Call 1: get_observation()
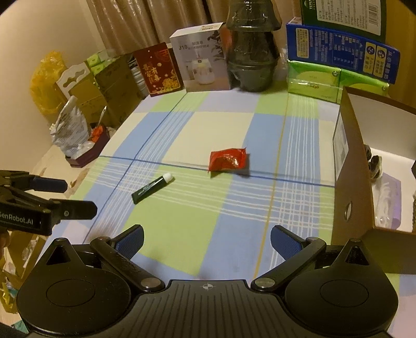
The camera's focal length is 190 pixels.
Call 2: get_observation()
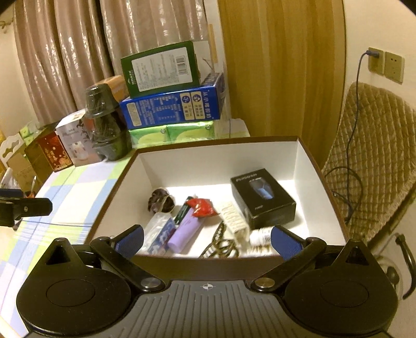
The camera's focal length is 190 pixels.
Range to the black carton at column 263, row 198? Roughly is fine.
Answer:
31cm
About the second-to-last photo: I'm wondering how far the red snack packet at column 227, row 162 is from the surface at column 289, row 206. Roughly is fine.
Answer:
12cm
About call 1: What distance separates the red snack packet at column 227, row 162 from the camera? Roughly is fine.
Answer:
31cm
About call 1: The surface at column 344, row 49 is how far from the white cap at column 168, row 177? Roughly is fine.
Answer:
46cm
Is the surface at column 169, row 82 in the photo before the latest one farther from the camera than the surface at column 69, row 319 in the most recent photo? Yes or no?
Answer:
yes
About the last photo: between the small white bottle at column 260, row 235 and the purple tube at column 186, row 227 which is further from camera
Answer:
the purple tube
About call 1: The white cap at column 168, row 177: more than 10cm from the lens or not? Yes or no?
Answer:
yes
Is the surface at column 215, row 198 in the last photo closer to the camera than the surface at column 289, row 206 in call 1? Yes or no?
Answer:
no
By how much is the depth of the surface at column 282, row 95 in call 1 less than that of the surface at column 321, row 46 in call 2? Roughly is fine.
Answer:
7cm
